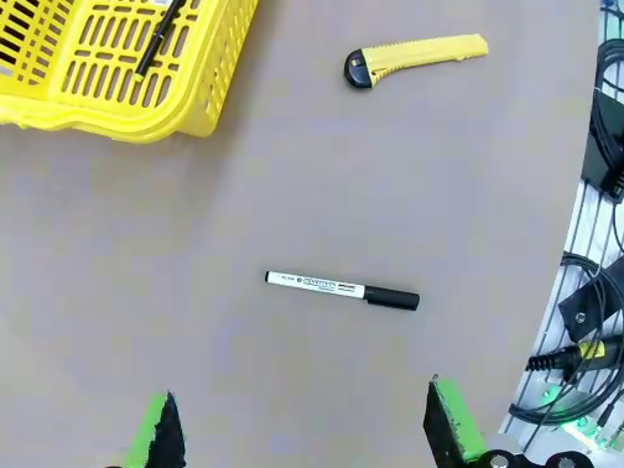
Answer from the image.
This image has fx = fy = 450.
checking depth order, the knife at (416, 60) or the point at (604, 9) nearer the camera?

The knife at (416, 60)

Compute the depth of the slim black pen at (167, 20) in camera coordinates.

380 mm

What's the range from the camera to the basket at (19, 35)?

328 mm

Report the depth value at the marker at (342, 291).

388 mm

How far off is the point at (100, 173) from whoever took this picture?

394 mm

